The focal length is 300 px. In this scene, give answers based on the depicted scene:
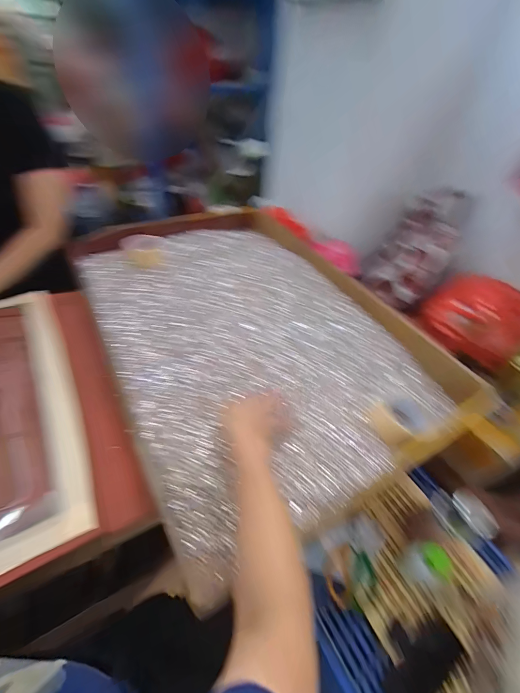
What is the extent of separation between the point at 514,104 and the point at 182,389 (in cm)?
116.9

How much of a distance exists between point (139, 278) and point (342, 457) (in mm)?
684

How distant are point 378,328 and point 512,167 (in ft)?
2.40

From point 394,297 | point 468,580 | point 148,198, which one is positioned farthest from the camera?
point 148,198

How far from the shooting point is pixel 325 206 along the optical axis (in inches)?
48.95

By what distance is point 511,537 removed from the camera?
892mm

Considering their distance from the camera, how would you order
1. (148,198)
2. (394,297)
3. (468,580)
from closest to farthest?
1. (468,580)
2. (394,297)
3. (148,198)

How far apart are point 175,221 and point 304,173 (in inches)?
23.89

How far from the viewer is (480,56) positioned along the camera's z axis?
77.0 cm

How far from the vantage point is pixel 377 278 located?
1.05 m

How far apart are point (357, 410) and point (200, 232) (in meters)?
0.75

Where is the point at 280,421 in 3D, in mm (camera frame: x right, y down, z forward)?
(37, 136, 552)

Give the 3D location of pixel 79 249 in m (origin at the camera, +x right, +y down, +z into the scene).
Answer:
(-0.522, -0.281, 0.878)

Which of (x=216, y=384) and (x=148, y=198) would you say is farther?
(x=148, y=198)

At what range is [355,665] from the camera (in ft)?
1.88

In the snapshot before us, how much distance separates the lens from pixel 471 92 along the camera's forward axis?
84.0 centimetres

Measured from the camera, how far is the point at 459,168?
98.8cm

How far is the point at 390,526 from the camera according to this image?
719 mm

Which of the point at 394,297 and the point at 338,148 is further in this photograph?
the point at 338,148

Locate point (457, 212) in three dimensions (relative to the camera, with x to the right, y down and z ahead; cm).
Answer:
(64.6, -43.9, 99.0)

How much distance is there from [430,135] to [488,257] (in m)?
0.48

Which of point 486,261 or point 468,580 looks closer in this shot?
point 468,580

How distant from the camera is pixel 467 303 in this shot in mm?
851
